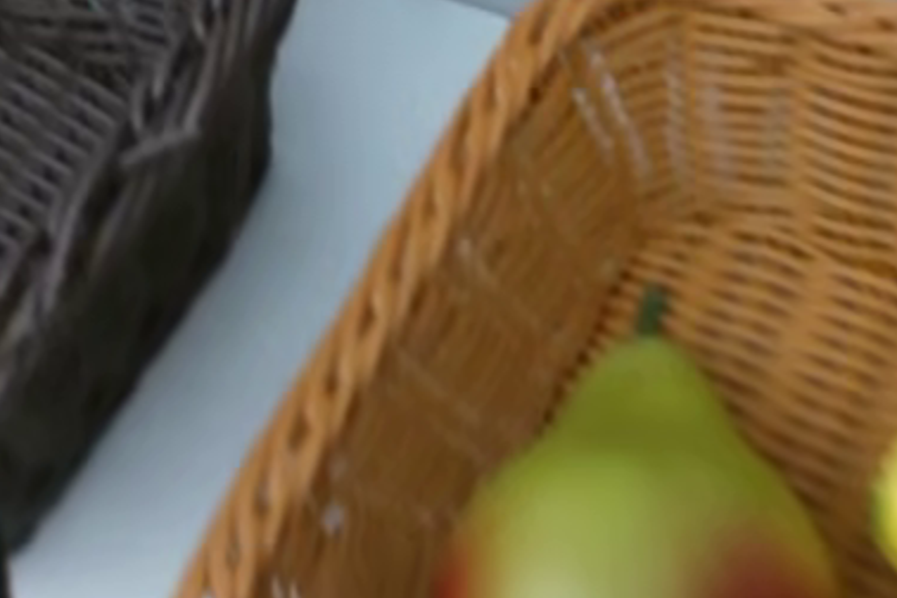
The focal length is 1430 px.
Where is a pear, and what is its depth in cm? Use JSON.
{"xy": [639, 561], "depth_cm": 22.6}
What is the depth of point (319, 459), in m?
0.256
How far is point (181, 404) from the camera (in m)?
0.336
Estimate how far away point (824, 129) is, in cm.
30.7
